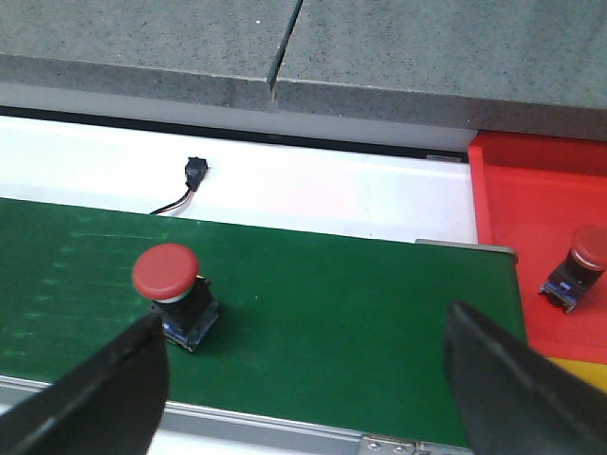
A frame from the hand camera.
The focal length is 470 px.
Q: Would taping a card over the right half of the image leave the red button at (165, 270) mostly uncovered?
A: yes
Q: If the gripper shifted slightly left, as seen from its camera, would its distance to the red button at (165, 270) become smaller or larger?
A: smaller
